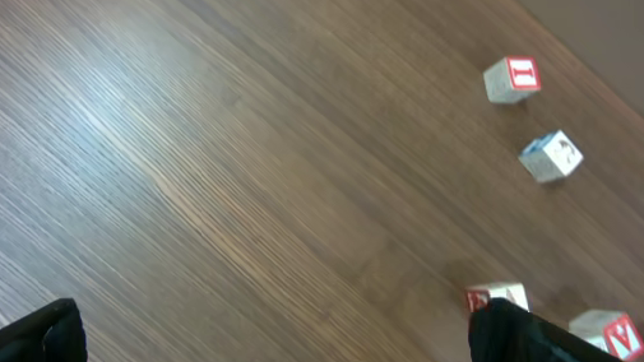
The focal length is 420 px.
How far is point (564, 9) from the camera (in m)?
0.430
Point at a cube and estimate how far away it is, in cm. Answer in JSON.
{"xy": [510, 77], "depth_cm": 35.5}
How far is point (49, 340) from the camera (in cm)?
8.2
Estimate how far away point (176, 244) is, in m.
0.294
